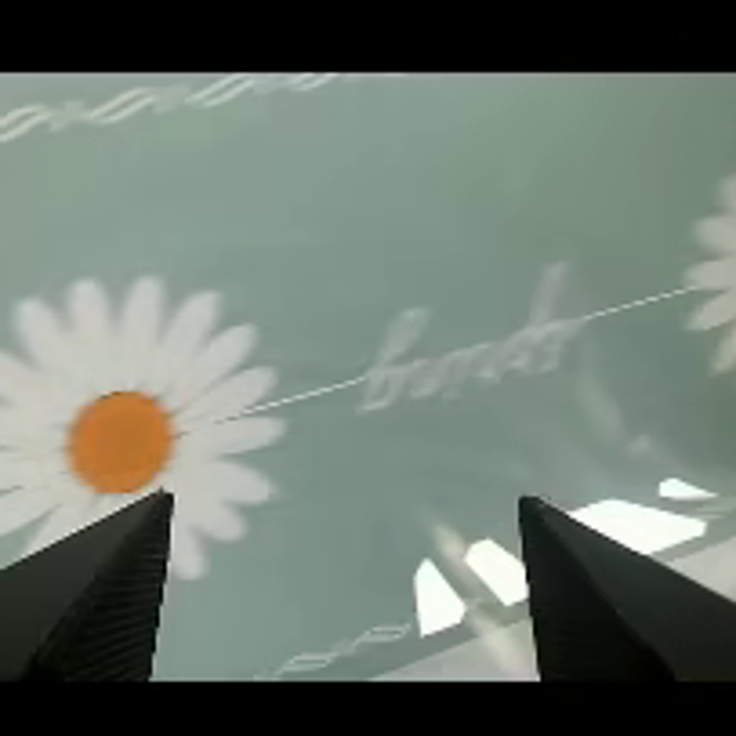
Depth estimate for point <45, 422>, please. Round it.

30 centimeters

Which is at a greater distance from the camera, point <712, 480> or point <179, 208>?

point <712, 480>

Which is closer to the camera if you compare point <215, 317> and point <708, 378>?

point <215, 317>

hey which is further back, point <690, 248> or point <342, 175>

point <690, 248>

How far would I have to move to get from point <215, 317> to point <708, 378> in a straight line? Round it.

24 centimeters

